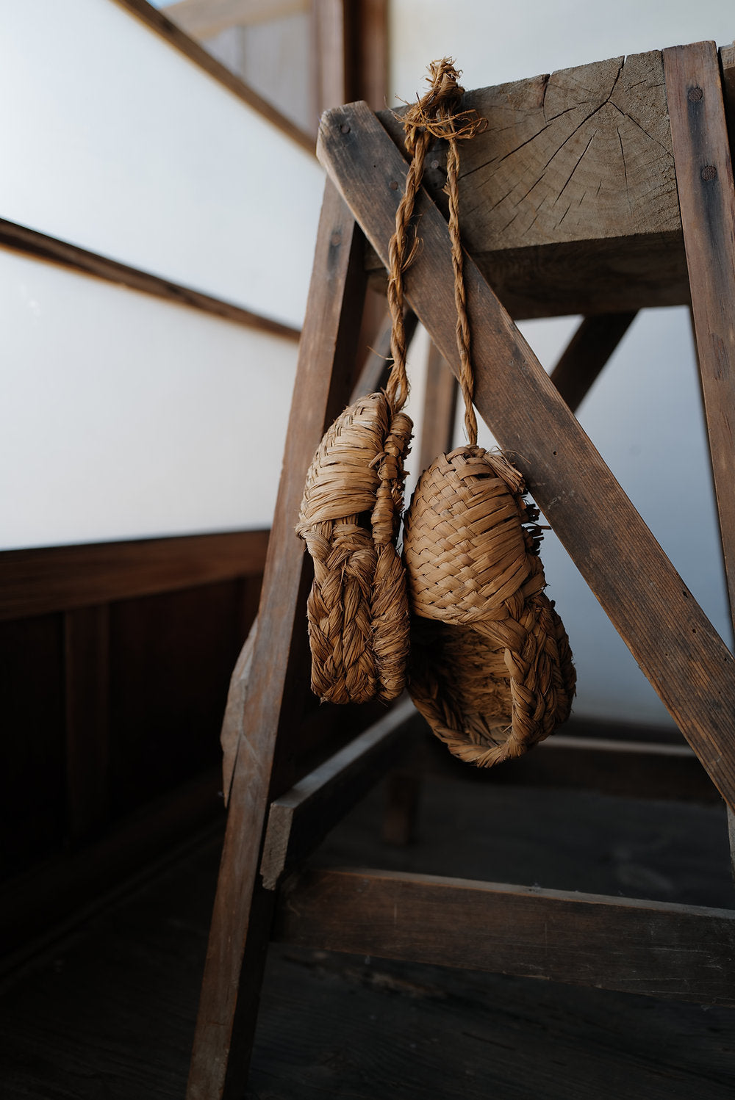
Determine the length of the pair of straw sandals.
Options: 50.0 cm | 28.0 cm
28.0 cm

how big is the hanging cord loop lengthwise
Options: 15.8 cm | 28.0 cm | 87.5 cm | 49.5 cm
28.0 cm

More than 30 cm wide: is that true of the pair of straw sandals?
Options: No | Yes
No

